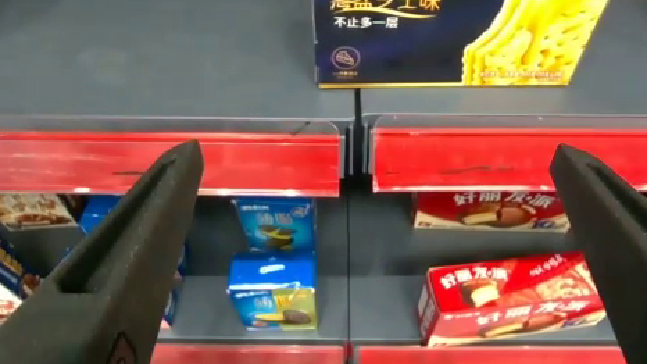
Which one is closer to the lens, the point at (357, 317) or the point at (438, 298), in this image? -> point at (438, 298)
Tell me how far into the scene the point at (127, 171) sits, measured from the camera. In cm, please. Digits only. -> 27.9
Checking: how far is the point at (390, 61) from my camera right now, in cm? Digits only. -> 26.1
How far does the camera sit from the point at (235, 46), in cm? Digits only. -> 31.2
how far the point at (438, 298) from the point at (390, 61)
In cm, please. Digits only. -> 33.1
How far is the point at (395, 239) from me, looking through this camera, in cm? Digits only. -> 68.1
